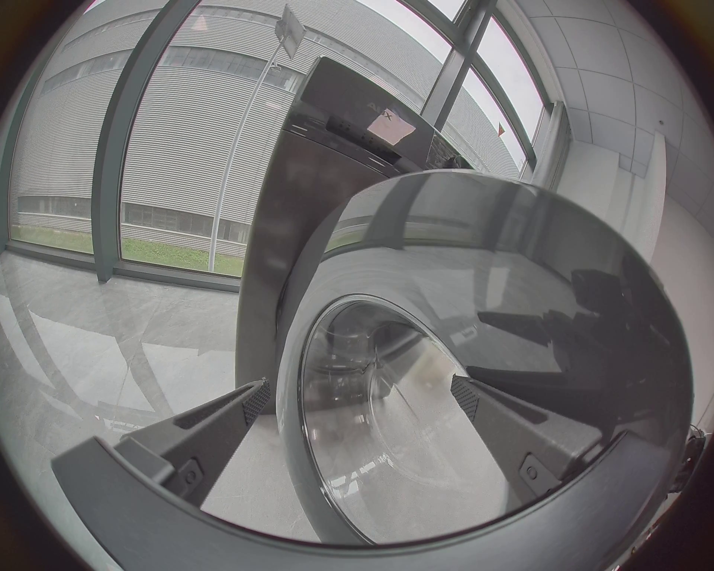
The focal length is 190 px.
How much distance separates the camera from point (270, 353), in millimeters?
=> 372 mm
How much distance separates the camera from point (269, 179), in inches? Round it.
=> 9 in
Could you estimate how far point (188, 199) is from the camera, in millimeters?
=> 691 mm
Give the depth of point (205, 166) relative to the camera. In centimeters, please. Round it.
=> 66 cm
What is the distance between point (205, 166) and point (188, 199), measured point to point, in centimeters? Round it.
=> 18 cm
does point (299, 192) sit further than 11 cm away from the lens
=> yes
